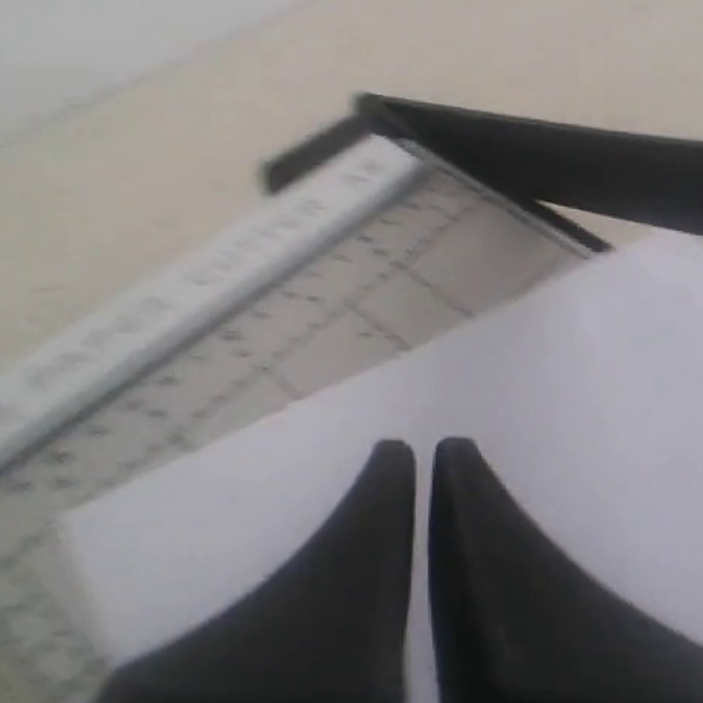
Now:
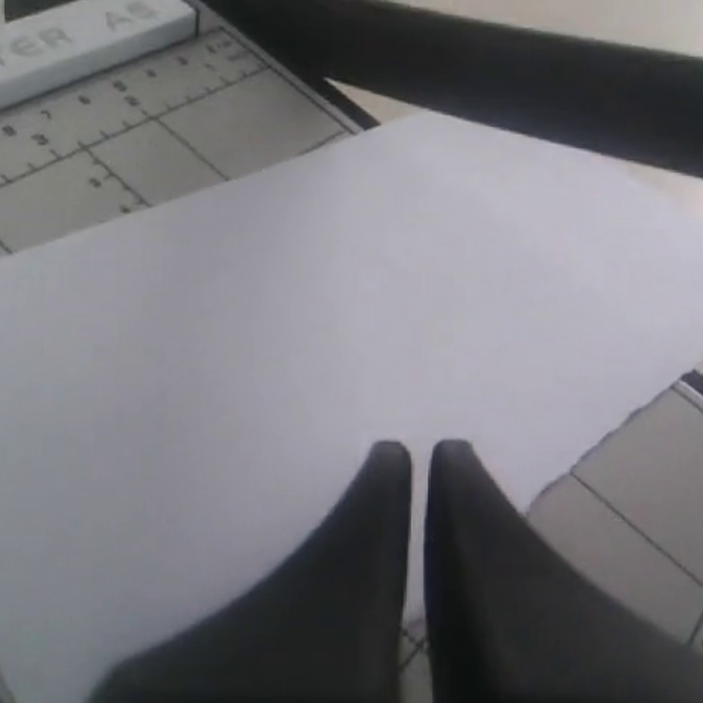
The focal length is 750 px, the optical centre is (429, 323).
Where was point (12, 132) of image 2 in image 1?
[294, 296]
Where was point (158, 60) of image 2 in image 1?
[395, 209]
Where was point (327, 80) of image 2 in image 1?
[540, 202]
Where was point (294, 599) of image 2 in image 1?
on the gripper
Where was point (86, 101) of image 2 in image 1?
[344, 259]
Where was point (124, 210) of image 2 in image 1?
[390, 356]
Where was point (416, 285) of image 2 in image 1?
[662, 403]
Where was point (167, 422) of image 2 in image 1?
hidden
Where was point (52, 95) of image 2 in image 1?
[317, 258]
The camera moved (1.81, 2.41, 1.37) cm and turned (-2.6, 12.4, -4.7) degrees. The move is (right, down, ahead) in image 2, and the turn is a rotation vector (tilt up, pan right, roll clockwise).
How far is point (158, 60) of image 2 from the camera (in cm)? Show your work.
In image 1: (395, 209)
Lens distortion: small
Without the rotation = (395, 209) rotated by (2.6, -12.4, 4.7) degrees = (239, 160)
Parallax in y = 160 − 60 = 100 px
Pixels from centre = 160 − 323 = -163 px
Depth = (focal length × move down − pixels from centre × move ahead) ÷ parallax = (750 × 2.41 − (-163) × 1.37) ÷ 100 = (1807.5 − (-223.31)) ÷ 100 = 2030.81 ÷ 100 = 20.3 cm
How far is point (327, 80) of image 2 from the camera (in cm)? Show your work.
In image 1: (540, 202)
Lens distortion: small
Without the rotation = (540, 202) rotated by (2.6, -12.4, 4.7) degrees = (388, 171)
Parallax in y = 171 − 80 = 91 px
Pixels from centre = 171 − 323 = -152 px
Depth = (focal length × move down − pixels from centre × move ahead) ÷ parallax = (750 × 2.41 − (-152) × 1.37) ÷ 91 = (1807.5 − (-208.24)) ÷ 91 = 2015.74 ÷ 91 = 22.2 cm
